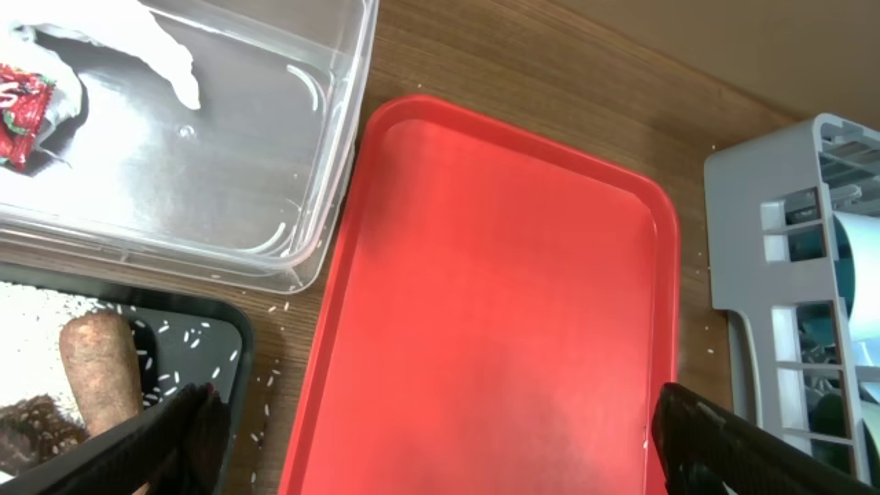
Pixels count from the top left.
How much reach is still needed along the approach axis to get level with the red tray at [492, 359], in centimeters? Still 19.8 cm.
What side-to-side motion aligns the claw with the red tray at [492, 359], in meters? 0.040 m to the right to line up with the red tray at [492, 359].
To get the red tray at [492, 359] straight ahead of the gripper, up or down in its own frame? To aim directly at the red tray at [492, 359], the end effector must shift, in its own frame, down.
